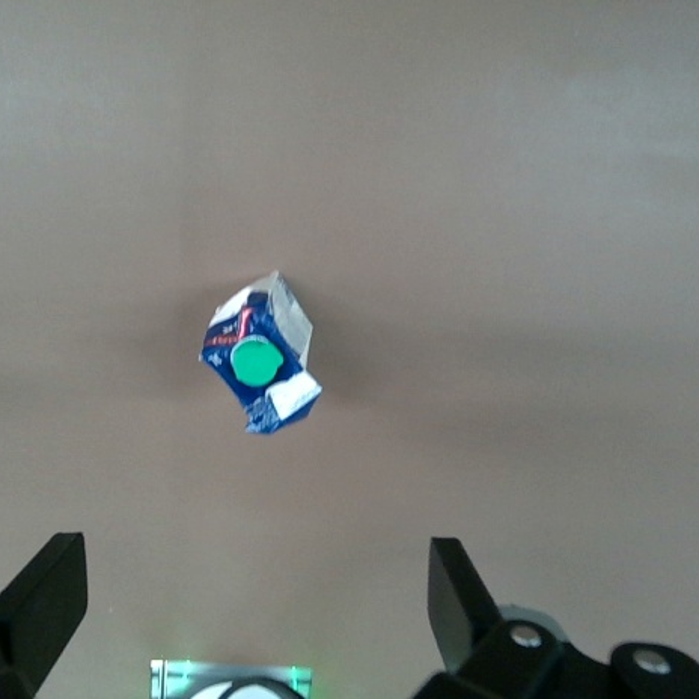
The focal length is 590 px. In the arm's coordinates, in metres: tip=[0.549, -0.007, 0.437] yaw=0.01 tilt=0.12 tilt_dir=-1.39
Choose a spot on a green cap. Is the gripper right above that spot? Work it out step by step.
Green cap: at (256, 359)
Spot straight below the gripper: (275, 347)
Gap right in the picture: about -0.012 m
Gap up in the picture: about -0.008 m
Picture right, in the arm's axes = (cos(yaw), sin(yaw)) = (cos(0.01), sin(0.01)) = (1.000, 0.010)
Picture up, in the arm's axes = (-sin(yaw), cos(yaw)) = (-0.010, 1.000)
Move = gap right * picture right + gap up * picture up = -0.012 * (1.000, 0.010) + (-0.008) * (-0.010, 1.000) = (-0.012, -0.008) m
Goal = tip + move = (0.549, -0.007) + (-0.012, -0.008) = (0.537, -0.015) m
Length of the move = sqrt((-0.012)^2 + (-0.008)^2) = 0.014 m
Lined up (within 0.02 m)? 0.014 < 0.02, so yes
